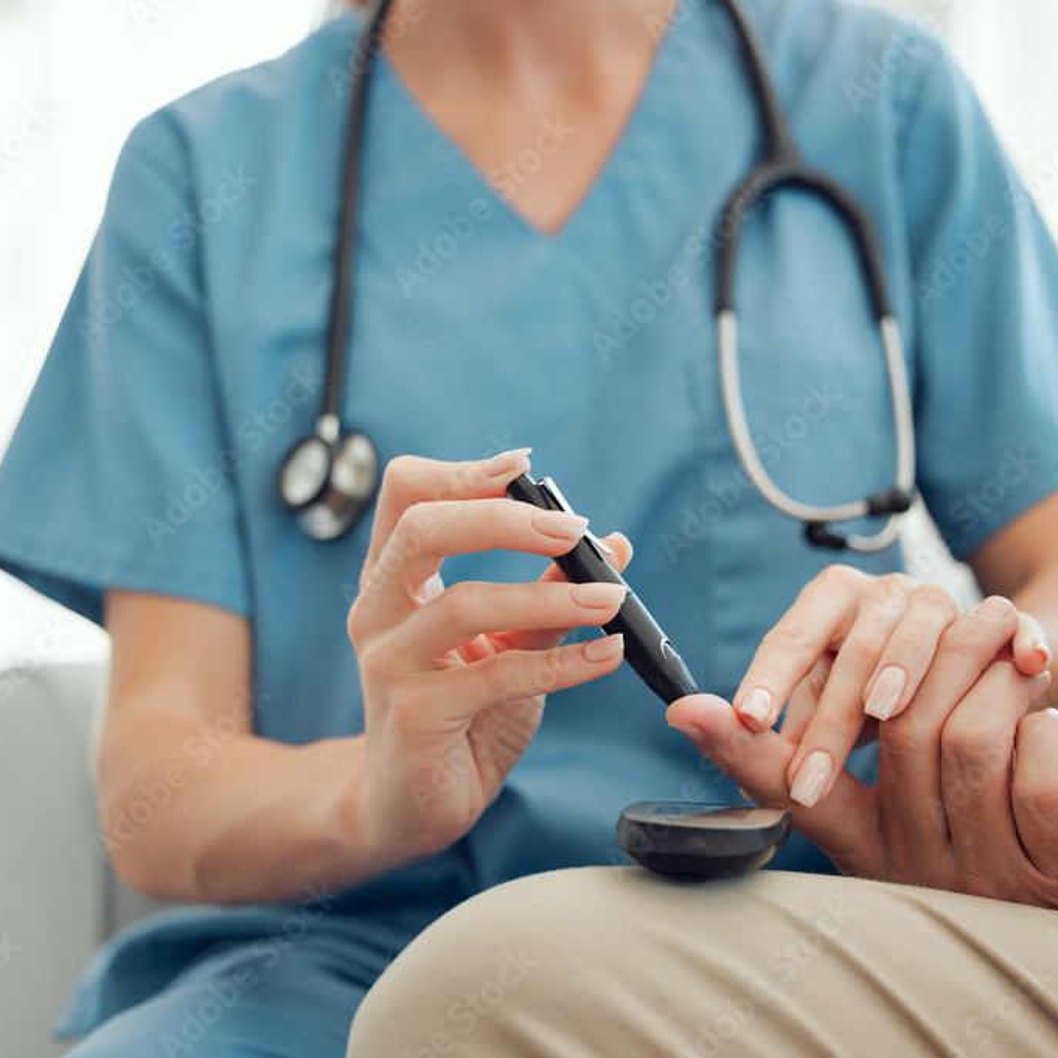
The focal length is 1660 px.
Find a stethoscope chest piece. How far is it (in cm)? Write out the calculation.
Location: (330, 480)
Edges: (313, 536), (344, 434)
Size in the image = √((344 - 313)² + (536 - 434)²) = 107 px
True size ≈ 4.7 cm
Distance from the camera = focal length · true size / size in the image = 1660 · 4.7 / 107 = 72.9 cm
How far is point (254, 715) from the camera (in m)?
0.774
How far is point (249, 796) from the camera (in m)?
0.682
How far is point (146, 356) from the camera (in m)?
0.777
